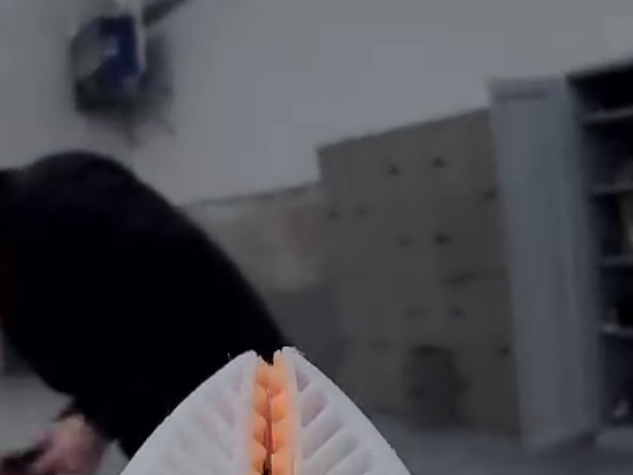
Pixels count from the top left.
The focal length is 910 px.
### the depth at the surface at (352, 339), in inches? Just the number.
239.5

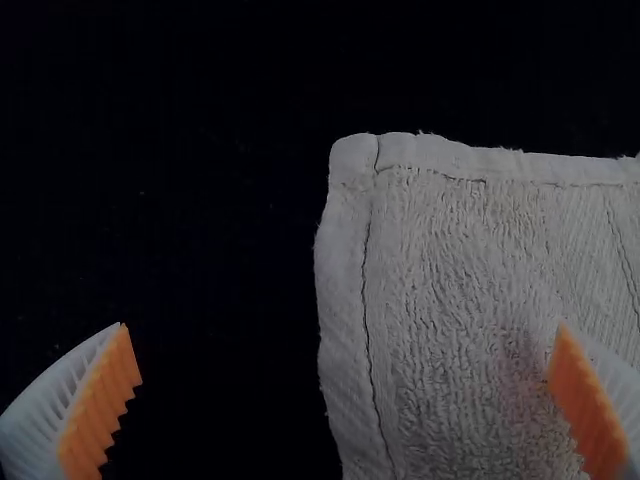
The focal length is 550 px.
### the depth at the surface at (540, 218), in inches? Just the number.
5.2

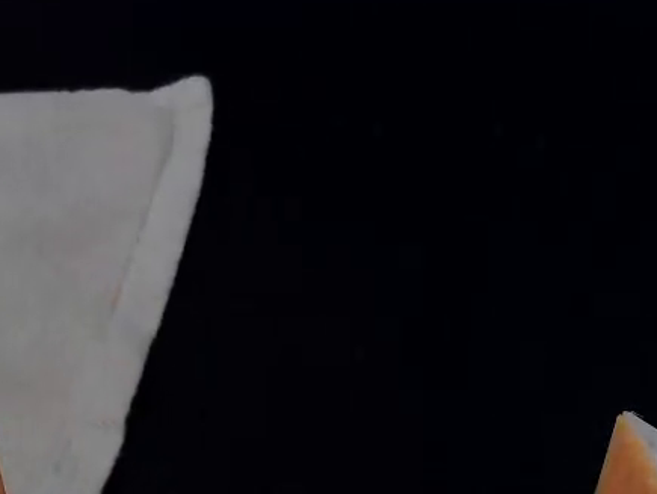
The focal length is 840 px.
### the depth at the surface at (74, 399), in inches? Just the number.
8.5

